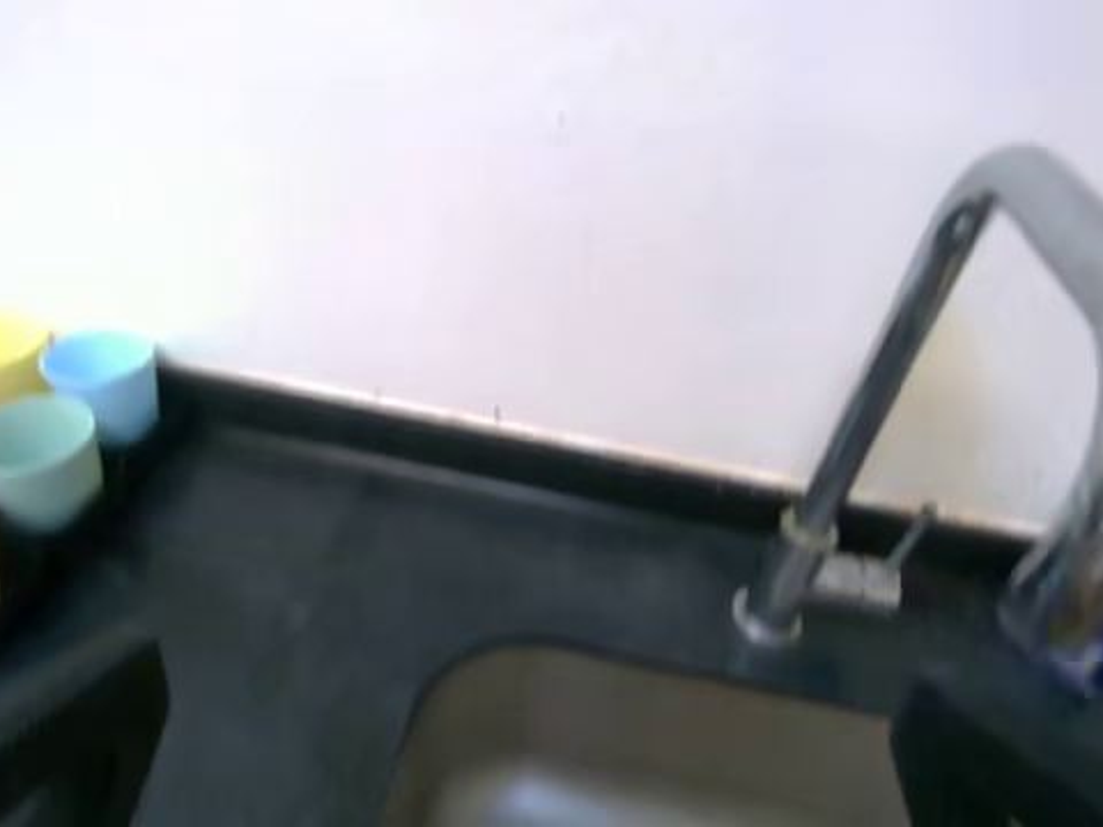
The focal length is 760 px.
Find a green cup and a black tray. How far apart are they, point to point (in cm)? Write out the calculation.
Green cup: at (31, 444), depth: about 51.1 cm
Black tray: at (35, 559), depth: about 47.1 cm
Offset across the image: about 7.7 cm
Depth offset = 51.1 - 47.1 = 4.0 cm
Distance = sqrt(offset across the image^2 + depth offset^2) = sqrt(7.7^2 + 4.0^2) = 8.7 cm
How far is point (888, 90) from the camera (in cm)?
44.1
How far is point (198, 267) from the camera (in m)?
0.596
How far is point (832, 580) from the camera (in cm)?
50.7
